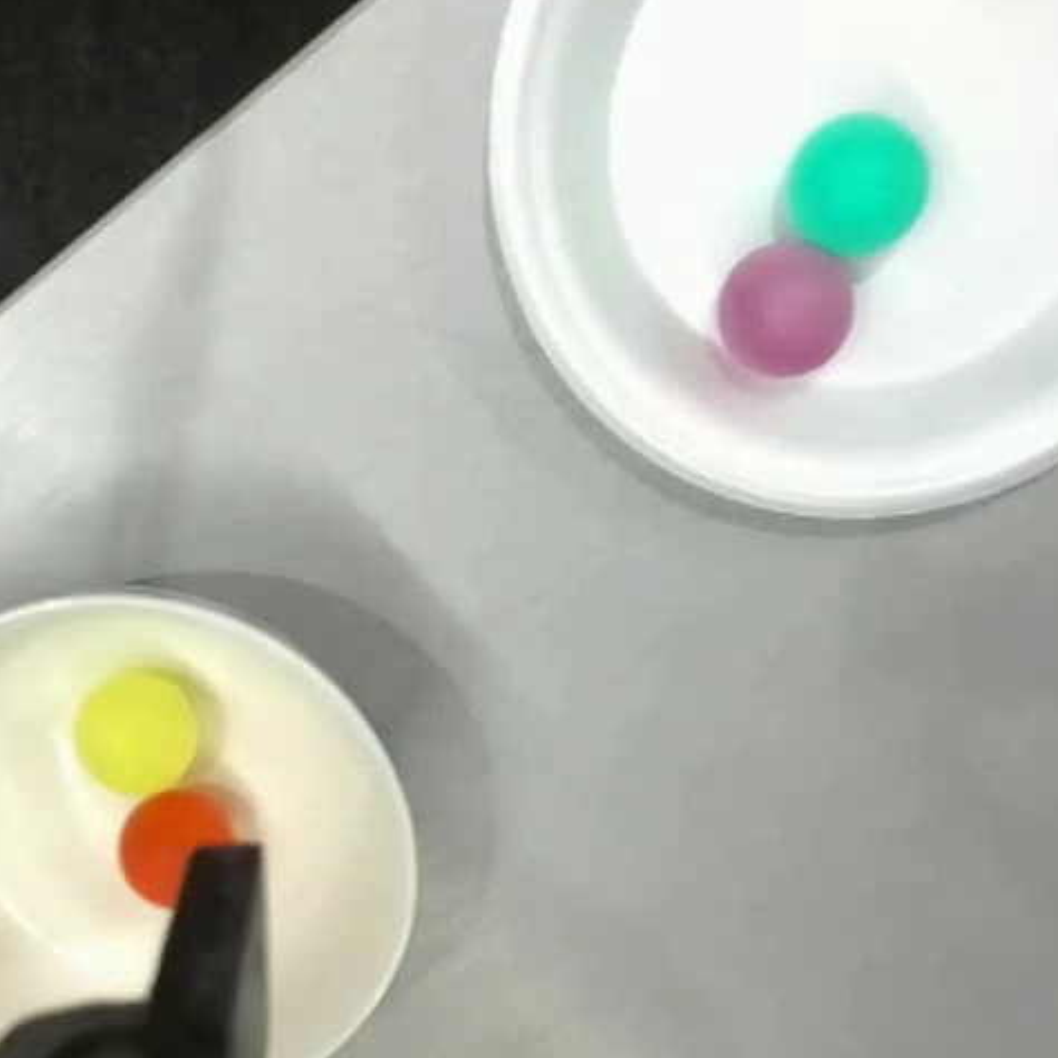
Which way could the green ball at pixel (855, 190) slide in the image and risk hitting the yellow ball at pixel (132, 715), right or left?
Answer:
Left
In the camera view, does sliding the yellow ball at pixel (132, 715) away from the green ball at pixel (855, 190) mean moving it left or right?
Answer:
Left
